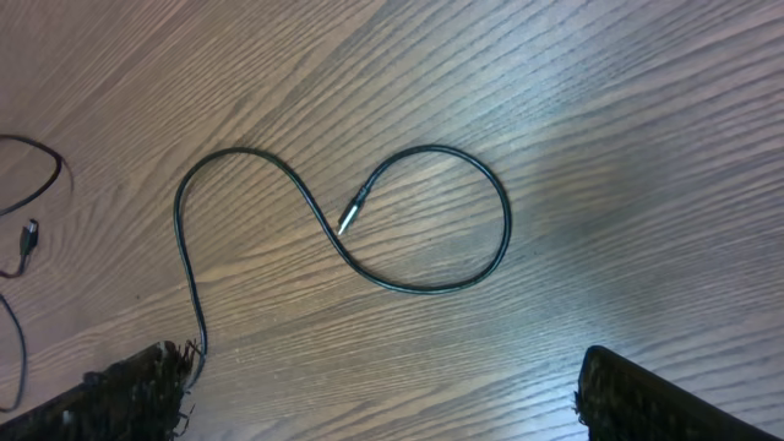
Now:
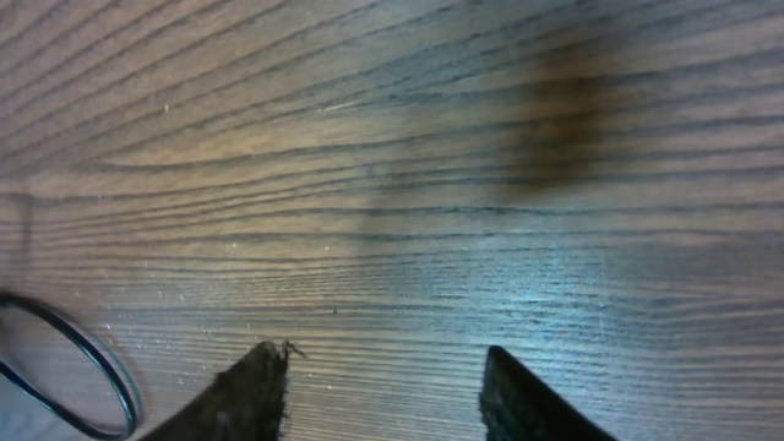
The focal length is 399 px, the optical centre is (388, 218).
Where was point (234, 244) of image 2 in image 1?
[298, 282]
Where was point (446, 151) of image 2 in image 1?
[371, 220]
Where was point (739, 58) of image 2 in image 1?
[446, 171]
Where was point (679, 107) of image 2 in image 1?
[437, 188]
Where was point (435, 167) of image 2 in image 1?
[369, 227]
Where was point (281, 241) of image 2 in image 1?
[317, 275]
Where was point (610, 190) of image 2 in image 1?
[429, 221]
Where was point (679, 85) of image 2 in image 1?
[434, 182]
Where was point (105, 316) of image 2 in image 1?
[236, 344]
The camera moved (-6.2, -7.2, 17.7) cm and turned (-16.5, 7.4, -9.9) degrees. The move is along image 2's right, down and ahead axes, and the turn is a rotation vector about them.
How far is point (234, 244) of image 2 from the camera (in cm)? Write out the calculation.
Match in image 1: (298, 282)
Lens distortion: small
Without the rotation = (298, 282) rotated by (16.5, -7.4, 9.9) degrees = (242, 145)
Disparity in y = 145 - 244 = -99 px
Pixels from centre = 145 - 218 = -73 px
Depth = (focal length * move down - pixels from centre * move ahead) / disparity = (399 * (-7.2) - (-73) * 17.7) / (-99) = (-2872.8 - (-1292.1)) / (-99) = -1580.7 / (-99) = 16.0 cm
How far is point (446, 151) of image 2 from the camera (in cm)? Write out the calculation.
Match in image 1: (371, 220)
Lens distortion: small
Without the rotation = (371, 220) rotated by (16.5, -7.4, 9.9) degrees = (327, 94)
Disparity in x = 327 - 446 = -119 px
Pixels from centre = 327 - 388 = -61 px
Depth = (focal length * move right - pixels from centre * move ahead) / disparity = (399 * (-6.2) - (-61) * 17.7) / (-119) = (-2473.8 - (-1079.7)) / (-119) = -1394.1 / (-119) = 11.7 cm
